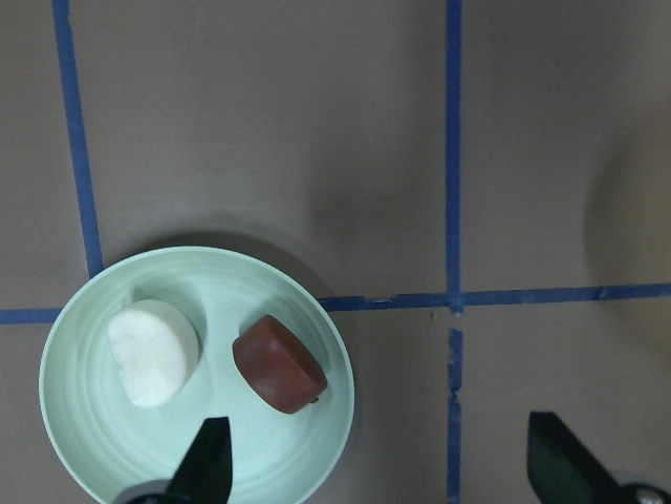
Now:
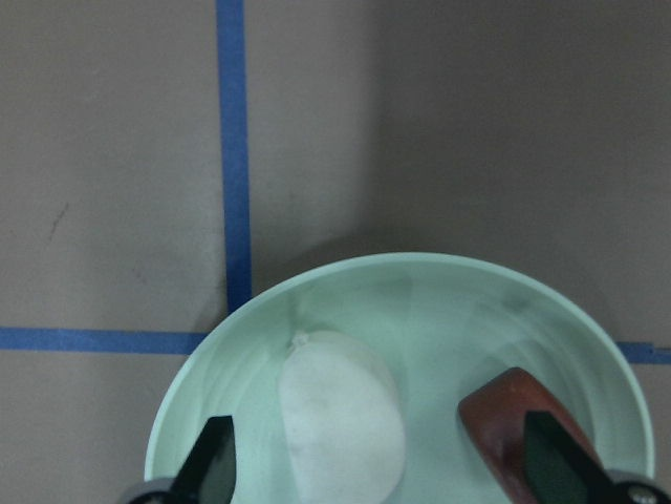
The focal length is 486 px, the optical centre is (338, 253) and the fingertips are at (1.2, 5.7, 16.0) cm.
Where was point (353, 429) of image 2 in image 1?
[150, 351]
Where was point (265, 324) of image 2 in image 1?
[109, 297]
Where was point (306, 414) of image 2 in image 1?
[123, 343]
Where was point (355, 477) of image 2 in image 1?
[155, 379]
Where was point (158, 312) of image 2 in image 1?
[48, 296]
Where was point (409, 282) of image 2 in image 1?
[194, 265]
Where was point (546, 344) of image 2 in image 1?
[287, 300]
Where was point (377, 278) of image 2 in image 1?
[172, 263]
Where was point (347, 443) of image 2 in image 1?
[147, 359]
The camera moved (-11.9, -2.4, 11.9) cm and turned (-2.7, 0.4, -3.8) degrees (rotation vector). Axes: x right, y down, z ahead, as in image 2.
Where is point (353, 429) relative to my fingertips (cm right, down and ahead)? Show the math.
In image 1: (150, 351)
Lens distortion: small
Without the rotation = (150, 351) rotated by (2.7, -0.4, 3.8) degrees = (142, 315)
Disparity in x = 142 − 353 = -211 px
Pixels from centre = 142 − 338 = -196 px
Depth = (focal length × move right − pixels from centre × move ahead) / disparity = (486 × (-11.9) − (-196) × 11.9) / (-211) = (-5783.4 − (-2332.4)) / (-211) = -3451 / (-211) = 16.4 cm
Right of the camera = (x − centre x) × depth / focal length = (353 − 338) × 16.4 / 486 = 0.5 cm
Down from the camera = (y − centre y) × depth / focal length = (429 − 253) × 16.4 / 486 = 5.9 cm
Offset = (right, down, depth) − fingertips = (0.5, 5.9, 16.4) − (1.2, 5.7, 16.0) = (-0.7, 0.2, 0.4) cm
Would the fingertips close on that exact spot? yes
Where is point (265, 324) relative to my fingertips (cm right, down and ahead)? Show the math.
In image 1: (109, 297)
Lens distortion: small
Without the rotation = (109, 297) rotated by (2.7, -0.4, 3.8) degrees = (104, 259)
Disparity in x = 104 − 265 = -161 px
Pixels from centre = 104 − 338 = -234 px
Depth = (focal length × move right − pixels from centre × move ahead) / disparity = (486 × (-11.9) − (-234) × 11.9) / (-161) = (-5783.4 − (-2784.6)) / (-161) = -2998.8 / (-161) = 18.6 cm
Right of the camera = (x − centre x) × depth / focal length = (265 − 338) × 18.6 / 486 = -2.8 cm
Down from the camera = (y − centre y) × depth / focal length = (324 − 253) × 18.6 / 486 = 2.7 cm
Offset = (right, down, depth) − fingertips = (-2.8, 2.7, 18.6) − (1.2, 5.7, 16.0) = (-4.0, -3.0, 2.6) cm
Would the fingertips close on that exact spot? no
